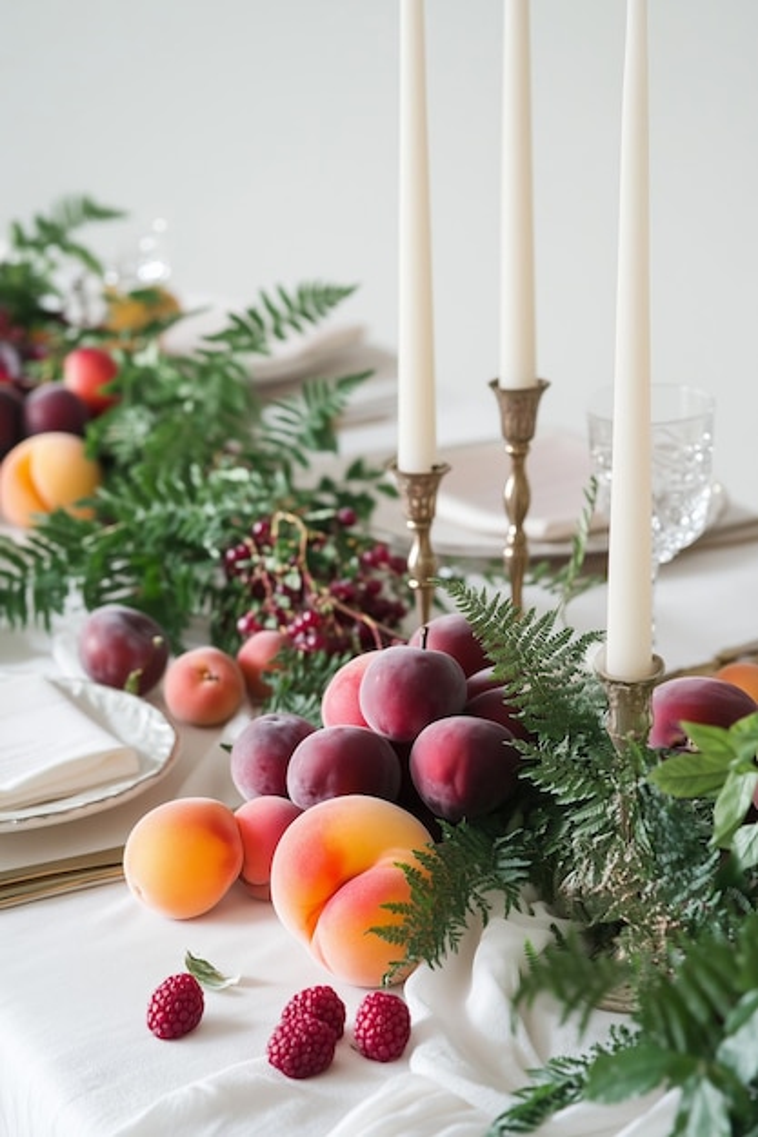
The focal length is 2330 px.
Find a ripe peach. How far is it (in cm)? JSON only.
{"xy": [346, 881], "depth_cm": 95.3}
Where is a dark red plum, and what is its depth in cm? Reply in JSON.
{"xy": [342, 765], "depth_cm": 98.2}
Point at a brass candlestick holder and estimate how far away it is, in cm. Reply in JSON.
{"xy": [517, 480], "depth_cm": 116.4}
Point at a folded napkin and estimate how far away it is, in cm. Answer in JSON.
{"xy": [544, 485], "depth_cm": 147.2}
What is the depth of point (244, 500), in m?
1.358
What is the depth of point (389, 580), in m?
1.275
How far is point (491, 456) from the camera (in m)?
1.534
